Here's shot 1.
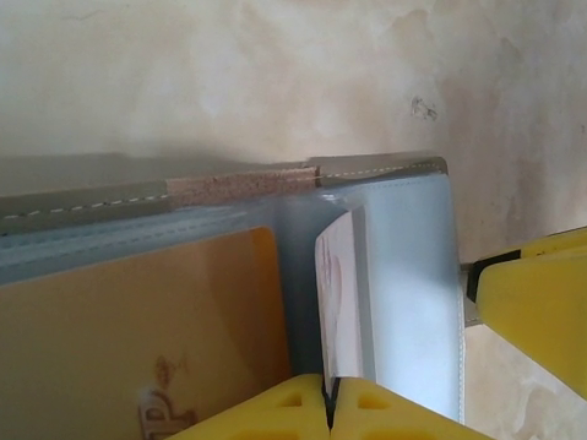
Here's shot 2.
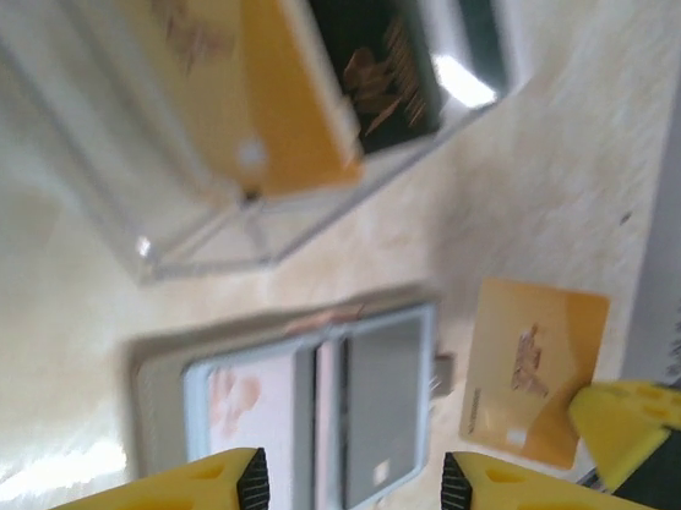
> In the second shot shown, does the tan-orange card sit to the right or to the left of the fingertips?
right
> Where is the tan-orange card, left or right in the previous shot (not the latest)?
left
